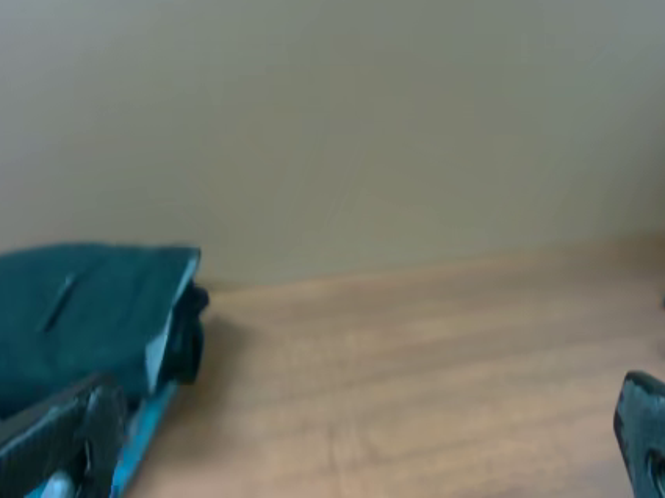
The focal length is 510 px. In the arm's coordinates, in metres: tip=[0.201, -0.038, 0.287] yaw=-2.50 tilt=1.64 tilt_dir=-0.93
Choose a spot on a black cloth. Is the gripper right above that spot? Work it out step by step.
Black cloth: at (49, 315)
Where the gripper would land: below the picture
Error right in the picture ≈ -0.277 m
Error up in the picture ≈ 0.286 m
Picture right, in the arm's axes = (cos(yaw), sin(yaw)) = (cos(-2.50), sin(-2.50)) = (-0.801, -0.598)
Picture up, in the arm's axes = (-sin(yaw), cos(yaw)) = (0.598, -0.801)
Move = error right × picture right + error up × picture up = -0.277 × (-0.801, -0.598) + 0.286 × (0.598, -0.801) = (0.393, -0.063) m
Goal = tip + move = (0.201, -0.038) + (0.393, -0.063) = (0.594, -0.101) m
Distance to move = √(0.393² + (-0.063)²) = 0.398 m
Lined up (within 0.02 m)? 0.398 ≥ 0.02, so no
